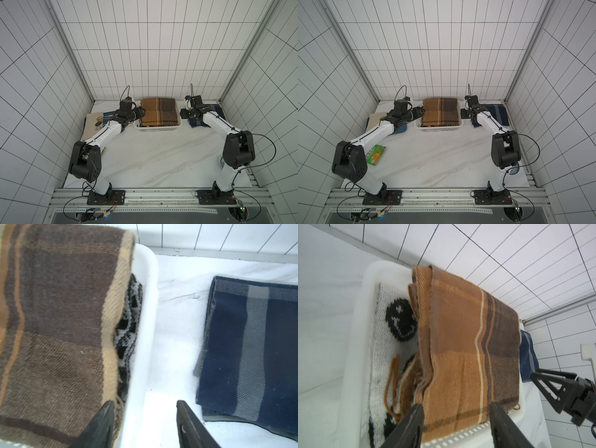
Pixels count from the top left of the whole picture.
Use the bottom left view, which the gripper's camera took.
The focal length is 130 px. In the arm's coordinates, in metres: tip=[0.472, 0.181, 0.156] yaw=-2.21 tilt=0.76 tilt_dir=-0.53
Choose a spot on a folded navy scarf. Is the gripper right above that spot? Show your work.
Folded navy scarf: pixel (261, 350)
Going straight down, the gripper lands at: (155, 389)
Error right in the image ≈ 0.170 m
Error up in the image ≈ 0.061 m
Image right, in the arm's axes = (cos(yaw), sin(yaw)) = (cos(-2.21), sin(-2.21)) = (-0.597, -0.803)
Image up, in the arm's axes = (-sin(yaw), cos(yaw)) = (0.803, -0.597)
Move = error right * image right + error up * image up = 0.170 * (-0.597, -0.803) + 0.061 * (0.803, -0.597) = (-0.053, -0.173) m
Target = tip + move = (0.472, 0.181) + (-0.053, -0.173) = (0.419, 0.008) m
Distance to move = sqrt((-0.053)^2 + (-0.173)^2) = 0.181 m
Lined up (within 0.02 m)? 0.181 >= 0.02, so no
